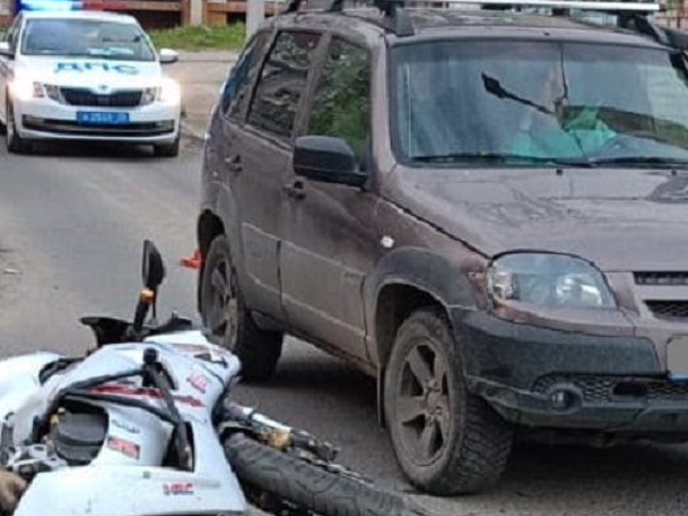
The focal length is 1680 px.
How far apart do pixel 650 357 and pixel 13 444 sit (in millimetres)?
2184

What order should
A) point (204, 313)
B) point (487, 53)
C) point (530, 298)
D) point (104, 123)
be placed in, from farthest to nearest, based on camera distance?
1. point (104, 123)
2. point (204, 313)
3. point (487, 53)
4. point (530, 298)

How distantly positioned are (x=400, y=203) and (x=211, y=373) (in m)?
1.36

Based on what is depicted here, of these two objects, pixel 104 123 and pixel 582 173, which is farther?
pixel 104 123

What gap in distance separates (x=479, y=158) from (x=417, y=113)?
349mm

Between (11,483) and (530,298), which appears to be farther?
(530,298)

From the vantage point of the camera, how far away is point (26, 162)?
61.9 feet

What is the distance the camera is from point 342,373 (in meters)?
8.78

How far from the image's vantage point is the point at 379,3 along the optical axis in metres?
8.00

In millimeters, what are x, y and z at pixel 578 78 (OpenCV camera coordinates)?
(983, -756, 7271)

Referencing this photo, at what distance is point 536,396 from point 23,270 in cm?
650

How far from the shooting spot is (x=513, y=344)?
19.1ft

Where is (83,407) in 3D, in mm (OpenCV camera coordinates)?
(-811, 465, 5190)

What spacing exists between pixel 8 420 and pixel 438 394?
1.75m

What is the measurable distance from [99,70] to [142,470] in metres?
15.0

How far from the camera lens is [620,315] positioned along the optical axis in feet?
19.1

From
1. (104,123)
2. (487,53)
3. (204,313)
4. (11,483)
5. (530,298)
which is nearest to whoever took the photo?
(11,483)

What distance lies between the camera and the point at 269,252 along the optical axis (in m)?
7.90

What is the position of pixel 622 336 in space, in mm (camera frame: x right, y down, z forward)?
(938, 266, 5788)

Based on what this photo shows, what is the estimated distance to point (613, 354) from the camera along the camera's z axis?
577 cm

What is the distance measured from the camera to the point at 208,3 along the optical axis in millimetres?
60686

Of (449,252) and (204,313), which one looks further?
(204,313)

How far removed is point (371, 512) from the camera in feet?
17.0
